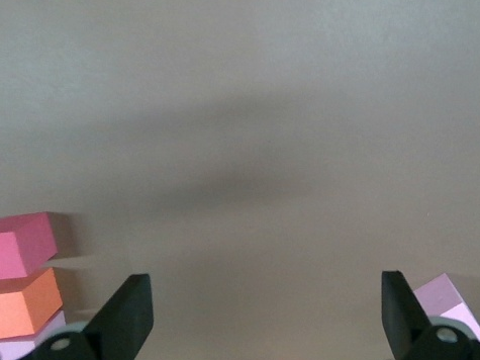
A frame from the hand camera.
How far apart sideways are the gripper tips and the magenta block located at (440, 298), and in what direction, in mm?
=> 195 right
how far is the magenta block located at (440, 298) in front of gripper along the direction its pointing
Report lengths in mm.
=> 296
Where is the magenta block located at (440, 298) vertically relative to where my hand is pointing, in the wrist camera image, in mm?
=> 181 down
